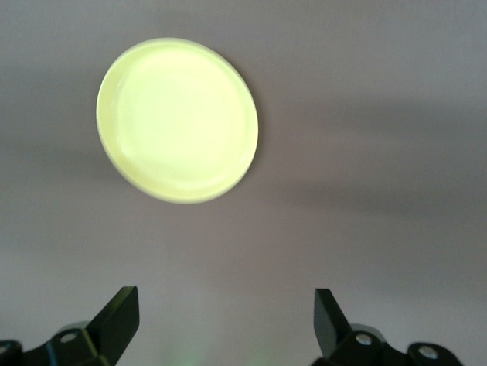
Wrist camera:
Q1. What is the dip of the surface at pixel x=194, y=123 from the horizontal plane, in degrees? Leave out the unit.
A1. 1

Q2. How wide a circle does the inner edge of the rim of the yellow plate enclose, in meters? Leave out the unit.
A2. 0.176

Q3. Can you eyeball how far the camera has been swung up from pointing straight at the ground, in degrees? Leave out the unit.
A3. 25

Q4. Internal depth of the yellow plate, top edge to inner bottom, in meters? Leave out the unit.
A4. 0.010

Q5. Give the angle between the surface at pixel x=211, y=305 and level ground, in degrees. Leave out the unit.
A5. 0

